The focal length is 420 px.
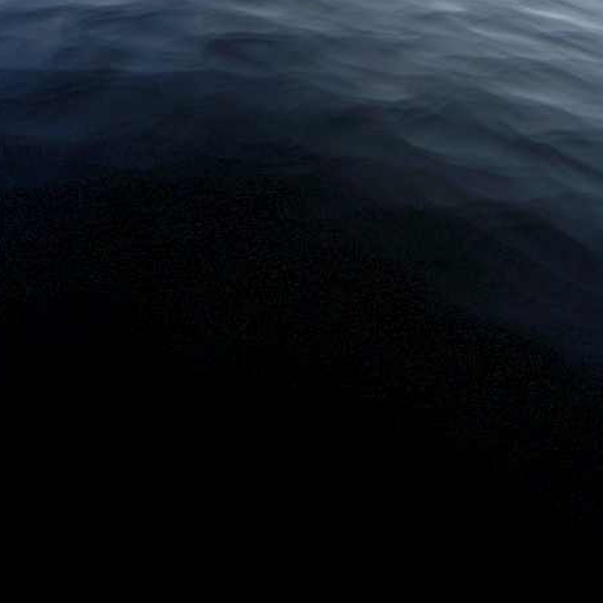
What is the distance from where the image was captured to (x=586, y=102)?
2821cm

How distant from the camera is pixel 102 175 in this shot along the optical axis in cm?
1696

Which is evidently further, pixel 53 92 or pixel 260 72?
pixel 260 72

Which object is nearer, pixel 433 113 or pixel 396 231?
pixel 396 231

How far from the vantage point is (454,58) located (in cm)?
3017

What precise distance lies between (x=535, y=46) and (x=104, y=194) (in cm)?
3527

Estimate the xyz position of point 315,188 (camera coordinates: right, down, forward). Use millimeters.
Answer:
(579, -4826, 18262)

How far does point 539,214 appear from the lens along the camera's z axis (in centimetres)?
1916

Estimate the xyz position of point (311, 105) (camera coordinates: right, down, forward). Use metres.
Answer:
(0.51, -10.43, 23.03)

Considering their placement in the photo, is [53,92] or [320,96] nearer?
[53,92]

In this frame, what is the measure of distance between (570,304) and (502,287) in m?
2.56

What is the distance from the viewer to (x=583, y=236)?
18.5 m

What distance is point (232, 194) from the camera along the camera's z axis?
17.3 m

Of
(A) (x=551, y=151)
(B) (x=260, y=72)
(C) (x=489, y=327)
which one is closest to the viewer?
(C) (x=489, y=327)

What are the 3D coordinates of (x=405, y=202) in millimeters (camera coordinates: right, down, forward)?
(4481, -4234, 18366)

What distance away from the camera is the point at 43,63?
22136mm

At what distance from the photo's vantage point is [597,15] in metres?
42.7

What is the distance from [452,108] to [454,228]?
11308 millimetres

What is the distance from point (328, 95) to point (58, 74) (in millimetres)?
13927

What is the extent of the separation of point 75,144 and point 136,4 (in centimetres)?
1718

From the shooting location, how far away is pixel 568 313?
15297 mm

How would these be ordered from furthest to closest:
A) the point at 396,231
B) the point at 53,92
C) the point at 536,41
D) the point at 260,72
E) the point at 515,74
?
the point at 536,41, the point at 515,74, the point at 260,72, the point at 53,92, the point at 396,231

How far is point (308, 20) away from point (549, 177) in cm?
2095
